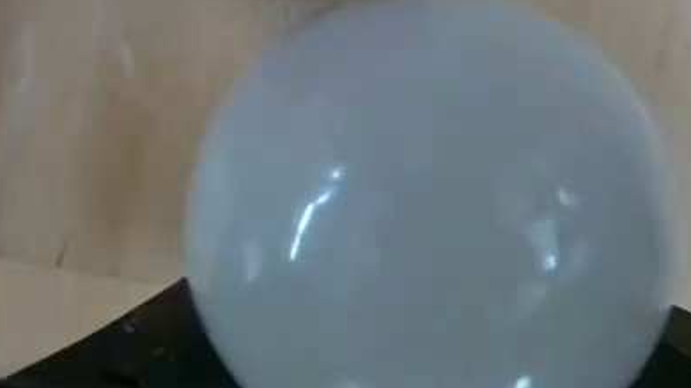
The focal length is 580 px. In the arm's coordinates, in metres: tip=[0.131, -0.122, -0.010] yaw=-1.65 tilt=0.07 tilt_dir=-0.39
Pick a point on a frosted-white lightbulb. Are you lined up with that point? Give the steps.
Frosted-white lightbulb: at (434, 231)
Spot straight below the gripper: (377, 275)
Offset right in the image: about 0.002 m
Offset up in the image: about 0.023 m
Image right, in the arm's axes = (cos(yaw), sin(yaw)) = (cos(-1.65), sin(-1.65)) = (-0.079, -0.997)
Image up, in the arm's axes = (-sin(yaw), cos(yaw)) = (0.997, -0.079)
Move = offset right * image right + offset up * image up = 0.002 * (-0.079, -0.997) + 0.023 * (0.997, -0.079) = (0.023, -0.004) m
New position = tip + move = (0.131, -0.122) + (0.023, -0.004) = (0.154, -0.126) m
Distance to move = sqrt(0.023^2 + (-0.004)^2) = 0.023 m
Lined up (within 0.02 m)? 0.023 >= 0.02, so no
